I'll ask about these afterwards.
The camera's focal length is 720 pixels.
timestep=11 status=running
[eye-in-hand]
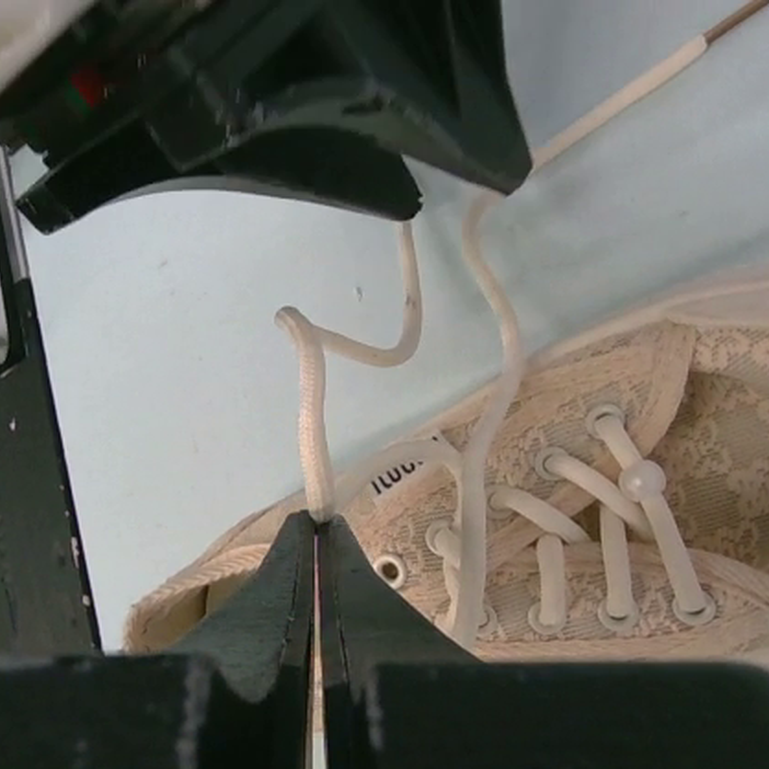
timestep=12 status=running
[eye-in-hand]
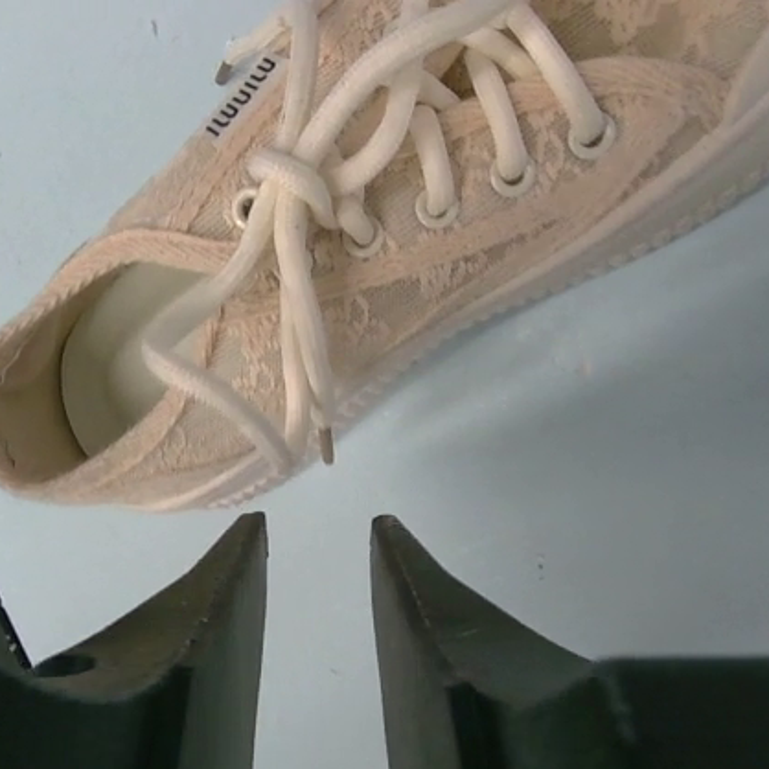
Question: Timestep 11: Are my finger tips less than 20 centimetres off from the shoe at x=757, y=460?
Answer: yes

